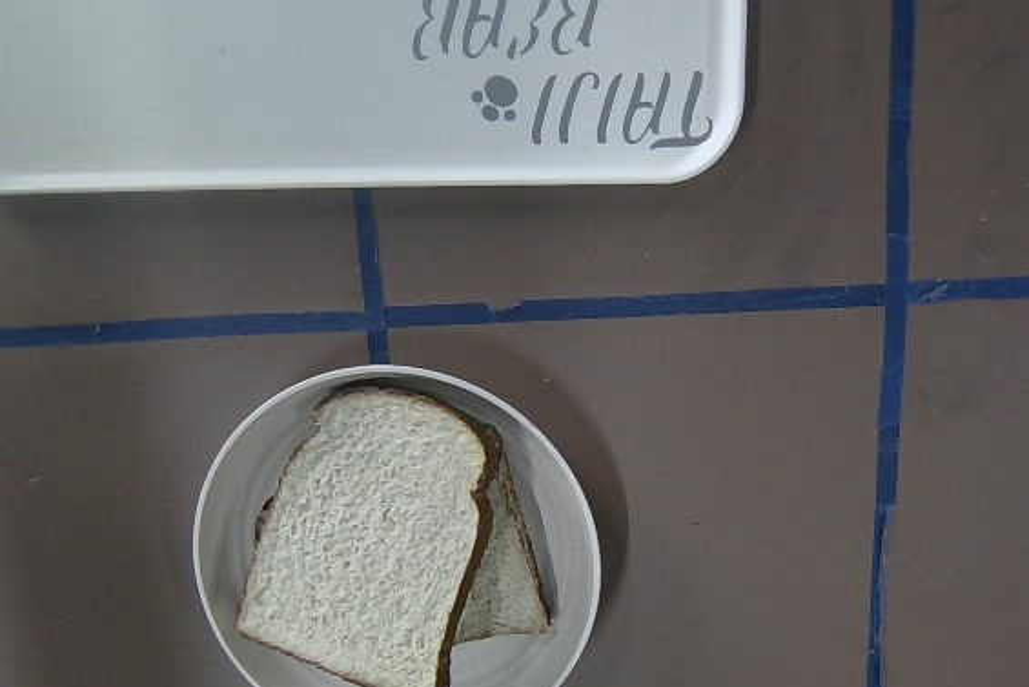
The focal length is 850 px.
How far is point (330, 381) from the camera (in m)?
0.392
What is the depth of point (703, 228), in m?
0.389
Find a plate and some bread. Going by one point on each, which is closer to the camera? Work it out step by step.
Plate: at (503, 678), depth ≈ 43.5 cm
Bread: at (377, 523), depth ≈ 39.1 cm
Comparison: 39.1 < 43.5
Closer: bread
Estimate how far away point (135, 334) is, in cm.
41.8
